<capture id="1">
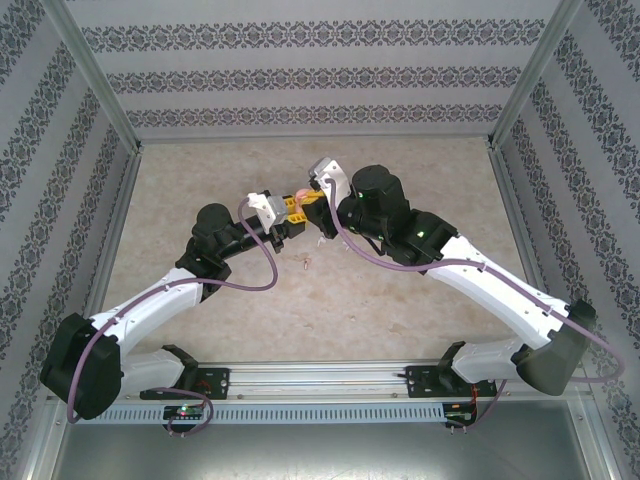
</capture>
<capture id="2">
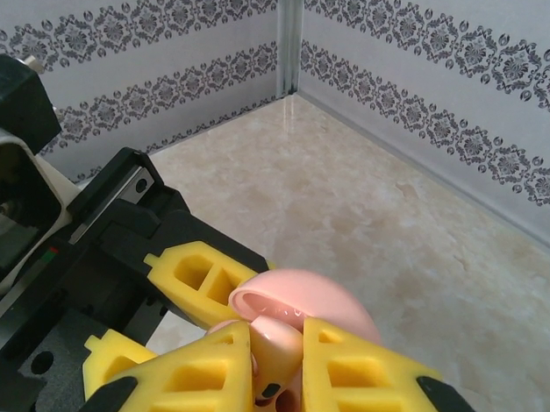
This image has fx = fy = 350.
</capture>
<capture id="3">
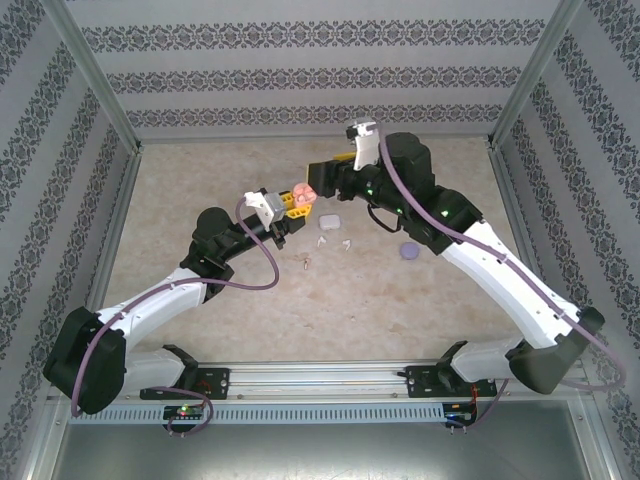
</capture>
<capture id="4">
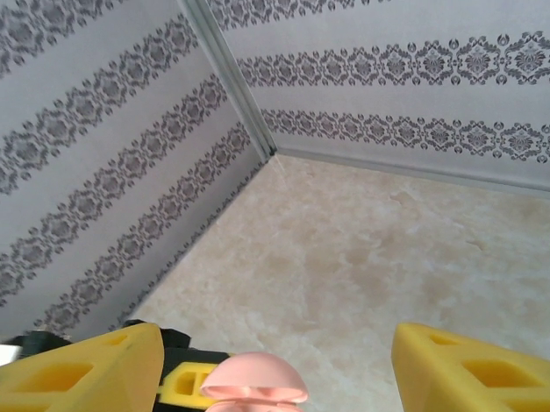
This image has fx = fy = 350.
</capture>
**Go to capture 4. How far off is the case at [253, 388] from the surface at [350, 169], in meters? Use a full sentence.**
A straight line from the surface at [350, 169] to the case at [253, 388] would be 0.632 m long.

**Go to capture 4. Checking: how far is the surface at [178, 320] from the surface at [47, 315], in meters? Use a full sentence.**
The real-world distance between the surface at [178, 320] and the surface at [47, 315] is approximately 0.248 m.

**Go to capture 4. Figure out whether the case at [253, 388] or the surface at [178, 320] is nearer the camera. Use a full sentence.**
Between the surface at [178, 320] and the case at [253, 388], the one that comes first in depth is the case at [253, 388].

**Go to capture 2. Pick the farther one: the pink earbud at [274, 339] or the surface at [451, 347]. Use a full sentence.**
Comparing the surface at [451, 347] and the pink earbud at [274, 339], the more distant object is the surface at [451, 347].

